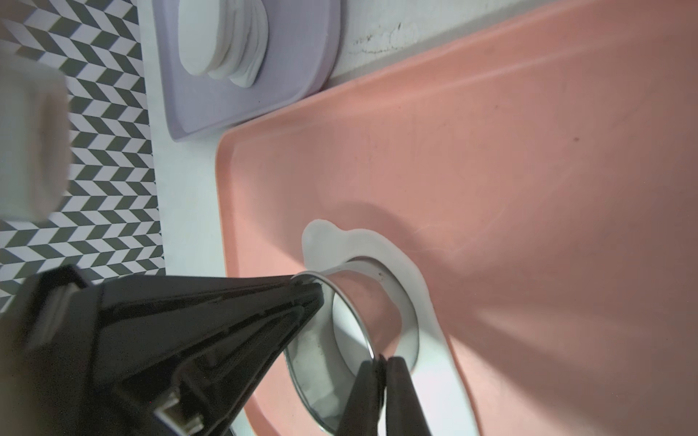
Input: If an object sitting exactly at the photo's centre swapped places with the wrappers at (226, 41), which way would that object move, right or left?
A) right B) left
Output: B
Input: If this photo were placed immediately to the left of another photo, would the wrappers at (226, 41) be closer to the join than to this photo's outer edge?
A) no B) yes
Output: A
